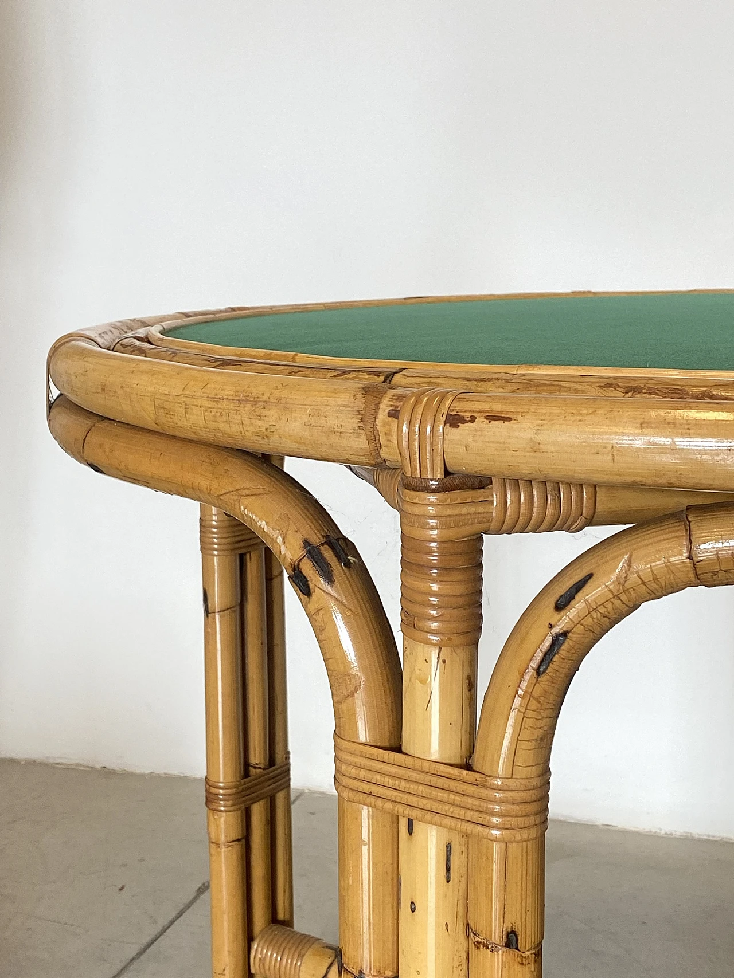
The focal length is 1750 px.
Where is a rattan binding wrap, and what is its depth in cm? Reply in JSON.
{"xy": [441, 793], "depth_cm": 90.8}
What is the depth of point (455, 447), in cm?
80.8
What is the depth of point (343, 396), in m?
0.838
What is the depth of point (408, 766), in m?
0.919
